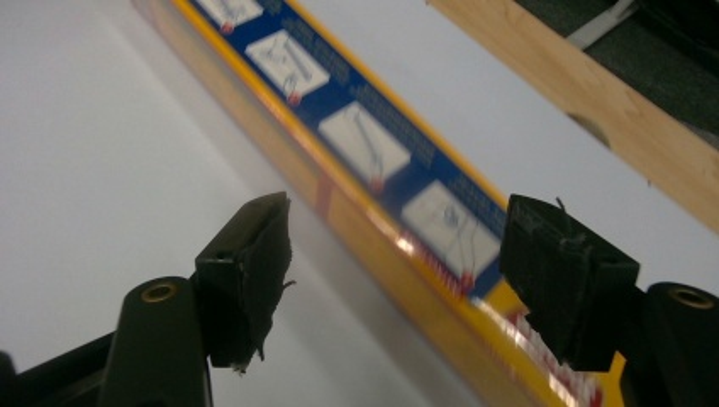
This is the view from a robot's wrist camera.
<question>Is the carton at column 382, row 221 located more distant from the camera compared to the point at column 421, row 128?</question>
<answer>no</answer>
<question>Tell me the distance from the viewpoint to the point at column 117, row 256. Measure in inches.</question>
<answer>I'd estimate 7.0 inches.</answer>
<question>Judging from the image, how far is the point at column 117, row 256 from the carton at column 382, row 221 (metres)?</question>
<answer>I'd say 0.131 metres.</answer>
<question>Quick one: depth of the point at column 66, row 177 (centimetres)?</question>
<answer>19.0 centimetres, roughly.</answer>
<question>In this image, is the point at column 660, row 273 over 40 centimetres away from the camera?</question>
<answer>no</answer>
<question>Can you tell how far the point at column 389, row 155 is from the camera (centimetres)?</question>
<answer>That's 15.8 centimetres.</answer>
